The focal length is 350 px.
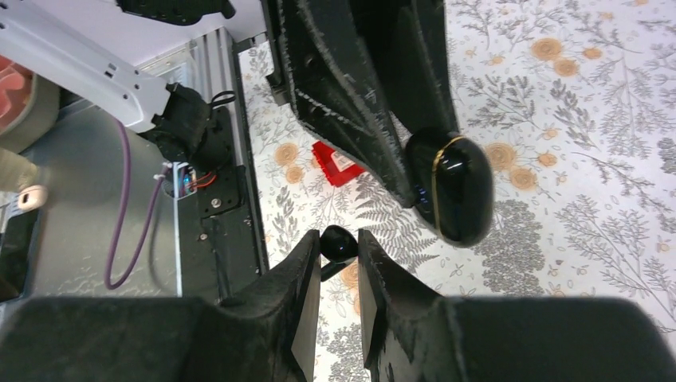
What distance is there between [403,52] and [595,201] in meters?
0.359

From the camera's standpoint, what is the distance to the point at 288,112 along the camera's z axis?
0.566 meters

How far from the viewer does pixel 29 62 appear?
337 millimetres

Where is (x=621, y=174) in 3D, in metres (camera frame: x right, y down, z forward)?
(0.325, -0.024, 0.396)

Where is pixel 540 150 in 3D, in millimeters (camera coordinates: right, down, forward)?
(251, -56, 432)

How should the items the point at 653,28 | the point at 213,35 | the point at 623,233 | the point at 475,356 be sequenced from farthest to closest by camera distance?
the point at 213,35 > the point at 653,28 > the point at 623,233 > the point at 475,356

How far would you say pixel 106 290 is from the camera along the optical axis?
531 millimetres

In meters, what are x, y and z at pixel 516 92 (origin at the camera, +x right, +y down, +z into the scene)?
(0.240, -0.140, 0.469)

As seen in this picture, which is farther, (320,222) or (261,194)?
(261,194)

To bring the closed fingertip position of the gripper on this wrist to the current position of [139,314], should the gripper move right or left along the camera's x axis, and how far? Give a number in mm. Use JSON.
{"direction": "left", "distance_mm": 19}

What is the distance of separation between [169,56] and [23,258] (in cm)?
45.8

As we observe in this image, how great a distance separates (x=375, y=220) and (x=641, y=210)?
29.9cm

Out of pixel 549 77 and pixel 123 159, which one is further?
pixel 123 159

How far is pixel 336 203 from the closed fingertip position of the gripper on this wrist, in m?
0.332

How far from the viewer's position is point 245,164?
1.819 feet

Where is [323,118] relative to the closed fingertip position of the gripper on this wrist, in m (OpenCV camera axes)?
(-0.009, -0.058, 0.032)

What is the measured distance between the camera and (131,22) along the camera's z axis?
64.7cm

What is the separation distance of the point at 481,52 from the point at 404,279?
51.7 centimetres

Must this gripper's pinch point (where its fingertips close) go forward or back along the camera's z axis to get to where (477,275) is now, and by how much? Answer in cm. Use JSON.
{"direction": "forward", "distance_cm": 24.9}

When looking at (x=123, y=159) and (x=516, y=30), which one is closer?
(x=516, y=30)

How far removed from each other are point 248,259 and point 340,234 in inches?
14.67

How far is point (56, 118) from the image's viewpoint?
723 millimetres

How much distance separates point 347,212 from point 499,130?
230 mm

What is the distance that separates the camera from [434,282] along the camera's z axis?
0.408 meters

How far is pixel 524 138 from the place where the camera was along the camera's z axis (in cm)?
44.3

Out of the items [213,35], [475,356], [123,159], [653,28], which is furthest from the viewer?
[213,35]

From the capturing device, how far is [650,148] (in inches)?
15.66
